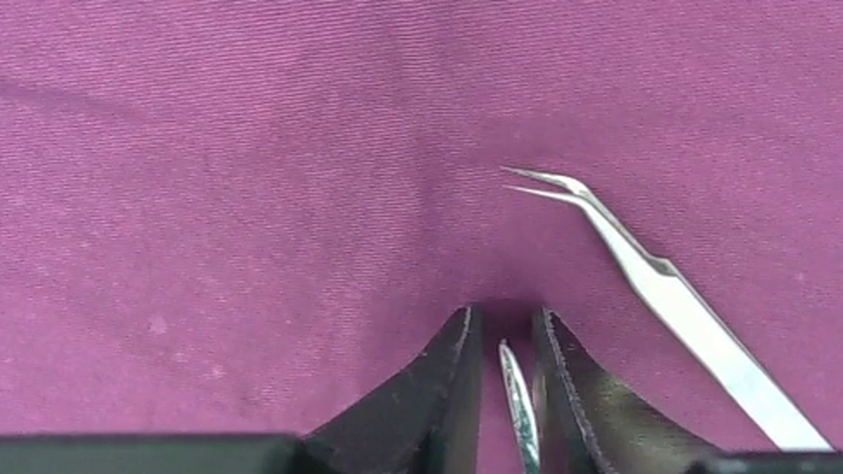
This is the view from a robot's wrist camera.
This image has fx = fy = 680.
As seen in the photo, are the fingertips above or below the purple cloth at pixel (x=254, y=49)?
Below

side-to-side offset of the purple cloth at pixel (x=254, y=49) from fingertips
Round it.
Left 5 cm

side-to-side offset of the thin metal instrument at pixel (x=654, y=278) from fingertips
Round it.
Right 3 cm

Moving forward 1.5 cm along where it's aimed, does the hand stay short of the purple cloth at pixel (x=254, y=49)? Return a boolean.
True

